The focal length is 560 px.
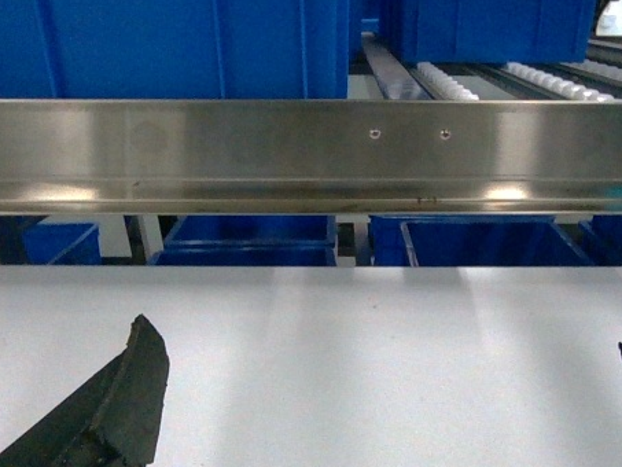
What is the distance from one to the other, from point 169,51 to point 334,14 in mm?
133

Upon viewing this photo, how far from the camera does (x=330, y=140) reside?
0.454 m

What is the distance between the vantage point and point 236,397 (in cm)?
42.5

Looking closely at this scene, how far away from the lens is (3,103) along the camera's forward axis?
0.454 m

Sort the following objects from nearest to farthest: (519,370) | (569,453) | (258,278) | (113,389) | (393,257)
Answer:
(113,389), (569,453), (519,370), (258,278), (393,257)

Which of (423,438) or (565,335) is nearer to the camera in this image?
(423,438)

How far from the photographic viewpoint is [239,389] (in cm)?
43.2

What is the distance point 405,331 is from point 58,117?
0.336m

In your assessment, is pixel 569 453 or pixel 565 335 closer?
pixel 569 453

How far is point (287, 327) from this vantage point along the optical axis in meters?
0.490

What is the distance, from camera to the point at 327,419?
40.5cm

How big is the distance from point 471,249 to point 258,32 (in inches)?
37.61

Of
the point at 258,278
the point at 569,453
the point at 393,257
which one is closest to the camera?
the point at 569,453

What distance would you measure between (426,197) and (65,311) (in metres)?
0.344

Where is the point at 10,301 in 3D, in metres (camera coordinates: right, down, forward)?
(-0.278, 0.063, 0.538)

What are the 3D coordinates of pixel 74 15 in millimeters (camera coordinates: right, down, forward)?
(-181, -168, 438)

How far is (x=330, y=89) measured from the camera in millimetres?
458

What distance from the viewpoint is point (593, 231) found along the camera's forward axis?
1128 mm

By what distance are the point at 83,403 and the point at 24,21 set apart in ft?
1.468

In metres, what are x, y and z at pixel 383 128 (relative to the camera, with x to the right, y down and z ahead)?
(0.060, -0.086, 0.447)

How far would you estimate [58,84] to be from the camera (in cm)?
46.2

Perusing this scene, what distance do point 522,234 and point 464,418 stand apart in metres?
0.943
